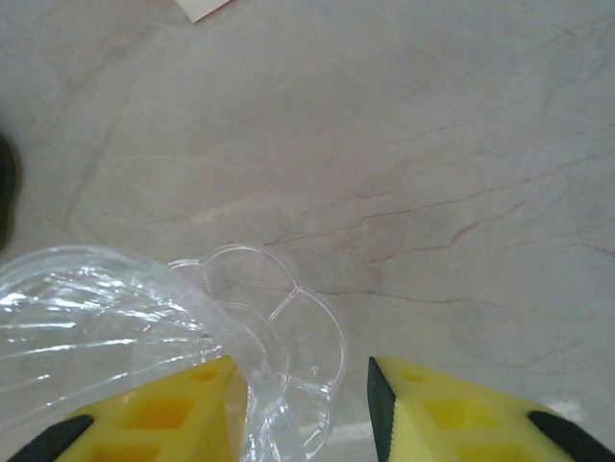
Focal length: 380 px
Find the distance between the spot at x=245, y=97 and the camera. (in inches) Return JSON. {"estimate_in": 6.3}
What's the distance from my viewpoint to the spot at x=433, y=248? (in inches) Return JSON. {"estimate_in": 5.6}
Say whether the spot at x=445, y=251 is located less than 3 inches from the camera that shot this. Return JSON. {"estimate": false}
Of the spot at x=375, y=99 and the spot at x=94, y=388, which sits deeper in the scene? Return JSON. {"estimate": "spot at x=94, y=388"}
